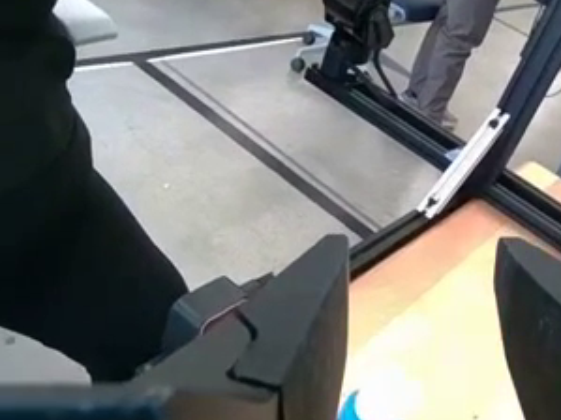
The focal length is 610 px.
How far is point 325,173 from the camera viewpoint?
2260 millimetres

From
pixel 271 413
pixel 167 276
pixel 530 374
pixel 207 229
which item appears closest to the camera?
pixel 271 413

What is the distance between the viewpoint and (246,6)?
341.4cm

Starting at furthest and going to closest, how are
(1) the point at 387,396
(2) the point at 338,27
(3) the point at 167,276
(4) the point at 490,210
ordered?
(2) the point at 338,27, (4) the point at 490,210, (3) the point at 167,276, (1) the point at 387,396

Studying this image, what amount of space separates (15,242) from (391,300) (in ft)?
0.971

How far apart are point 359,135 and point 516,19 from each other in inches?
73.26

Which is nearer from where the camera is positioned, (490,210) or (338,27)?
(490,210)

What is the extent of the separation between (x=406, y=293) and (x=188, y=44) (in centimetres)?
248.7

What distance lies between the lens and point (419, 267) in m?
0.575

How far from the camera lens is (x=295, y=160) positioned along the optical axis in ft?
7.509

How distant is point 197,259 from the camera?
1.748 m

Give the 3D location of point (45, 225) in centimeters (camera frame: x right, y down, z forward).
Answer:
(-17.5, 1.1, 49.7)

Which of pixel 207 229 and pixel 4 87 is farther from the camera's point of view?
pixel 207 229

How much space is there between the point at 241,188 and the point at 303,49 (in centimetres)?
134.2

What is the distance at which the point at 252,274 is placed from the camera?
1.752 m

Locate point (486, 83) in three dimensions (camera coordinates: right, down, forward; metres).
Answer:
(1.122, -0.686, 3.146)

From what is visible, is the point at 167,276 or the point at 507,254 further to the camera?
the point at 167,276

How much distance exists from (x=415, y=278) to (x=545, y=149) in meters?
2.413

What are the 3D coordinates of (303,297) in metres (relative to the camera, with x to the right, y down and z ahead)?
(0.003, 0.011, 0.080)

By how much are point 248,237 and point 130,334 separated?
4.244ft

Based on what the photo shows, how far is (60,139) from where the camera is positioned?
47.6 cm

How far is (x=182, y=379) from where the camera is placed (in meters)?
0.063

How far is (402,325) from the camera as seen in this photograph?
50.5 centimetres
